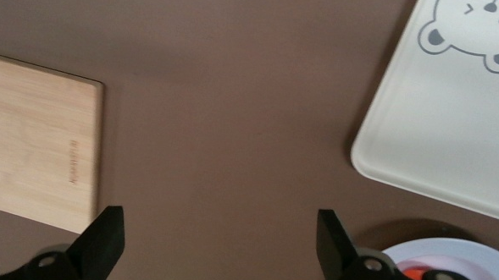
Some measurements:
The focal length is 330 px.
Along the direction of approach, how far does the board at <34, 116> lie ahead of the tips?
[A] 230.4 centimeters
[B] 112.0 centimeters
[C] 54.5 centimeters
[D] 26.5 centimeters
[D]
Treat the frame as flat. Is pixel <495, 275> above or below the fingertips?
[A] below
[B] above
[A]
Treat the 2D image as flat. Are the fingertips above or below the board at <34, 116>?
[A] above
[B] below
[B]
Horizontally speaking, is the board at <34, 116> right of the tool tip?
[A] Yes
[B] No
[B]
